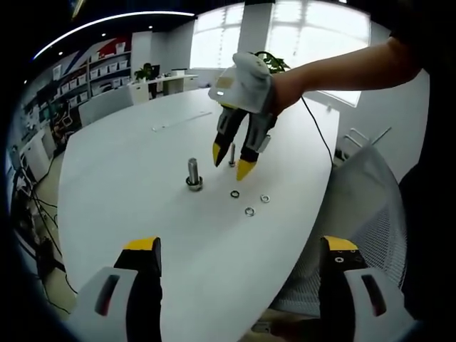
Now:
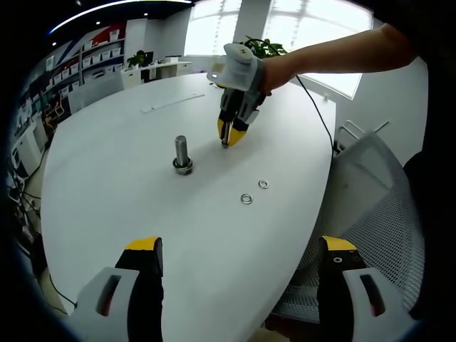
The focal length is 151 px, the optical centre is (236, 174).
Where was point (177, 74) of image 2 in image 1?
[184, 88]
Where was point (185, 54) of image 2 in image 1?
[191, 67]
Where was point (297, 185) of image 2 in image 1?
[296, 198]
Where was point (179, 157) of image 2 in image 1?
[191, 176]
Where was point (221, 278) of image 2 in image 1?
[227, 278]
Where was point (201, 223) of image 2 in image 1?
[211, 232]
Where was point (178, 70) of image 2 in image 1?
[185, 84]
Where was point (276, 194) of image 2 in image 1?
[276, 207]
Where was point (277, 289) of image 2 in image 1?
[275, 288]
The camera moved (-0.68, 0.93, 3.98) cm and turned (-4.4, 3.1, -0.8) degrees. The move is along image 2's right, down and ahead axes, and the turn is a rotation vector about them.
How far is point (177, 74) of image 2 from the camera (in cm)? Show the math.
Same point in image 1: (184, 88)
Lens distortion: too large to triangulate
Depth ≈ 247.6 cm
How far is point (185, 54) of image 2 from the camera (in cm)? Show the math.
Same point in image 1: (191, 67)
Lens distortion: too large to triangulate
Depth ≈ 278.0 cm
